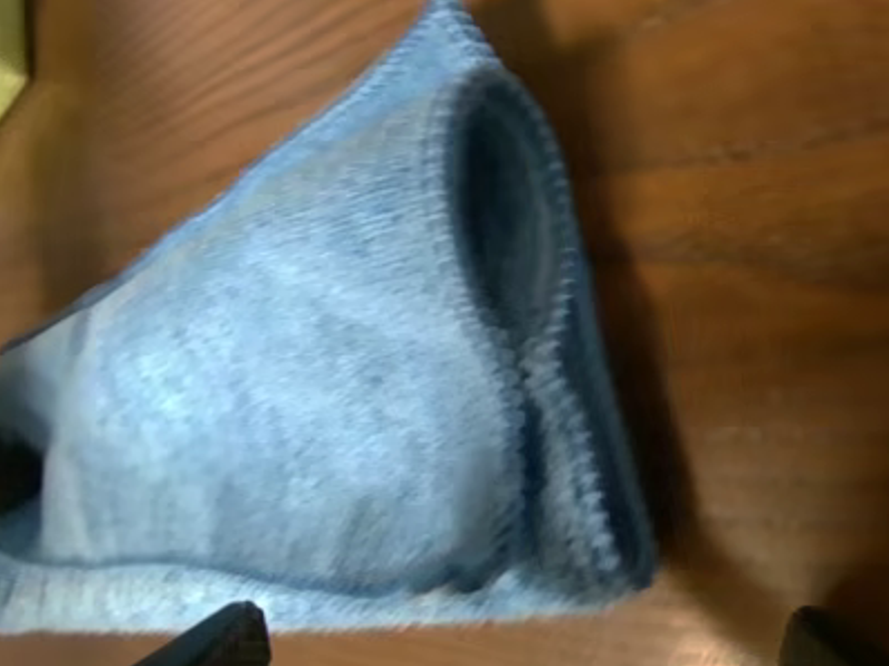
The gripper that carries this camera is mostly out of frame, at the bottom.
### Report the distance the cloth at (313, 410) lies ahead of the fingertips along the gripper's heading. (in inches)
About 2.3 inches.

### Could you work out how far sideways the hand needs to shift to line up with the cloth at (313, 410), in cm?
Left 4.1 centimetres.

